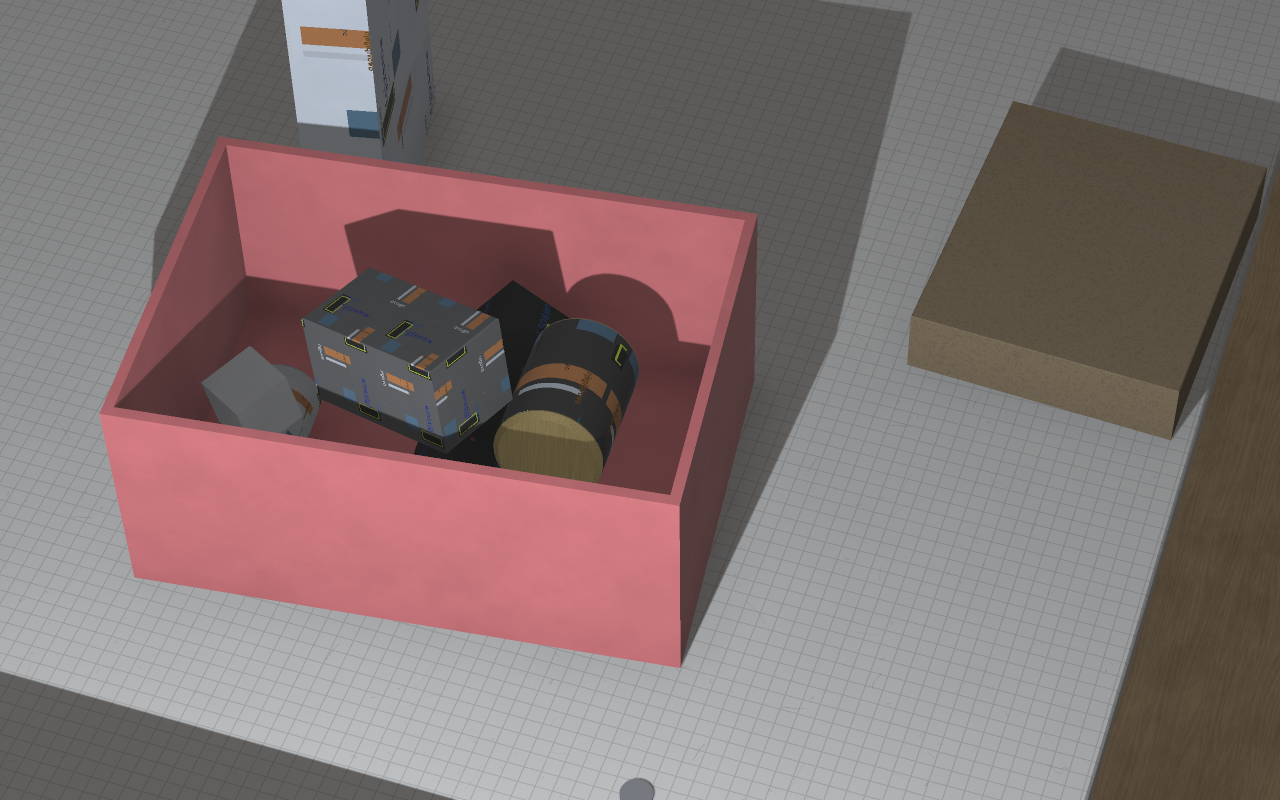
1. How far is the can near column 568, row 402 from where the picture was taken?
It's about 6.8 feet away.
2. For this image, determine the depth of point column 1081, row 267.
About 7.5 feet.
3. depth from camera for the box near column 1087, row 269
Its depth is about 7.5 feet.
4. Distance of the block near column 252, row 394 from the lens?
Roughly 7.0 feet from the viewpoint.
5. Find the distance between point column 599, row 449 and the camera.
Close to 6.8 feet.
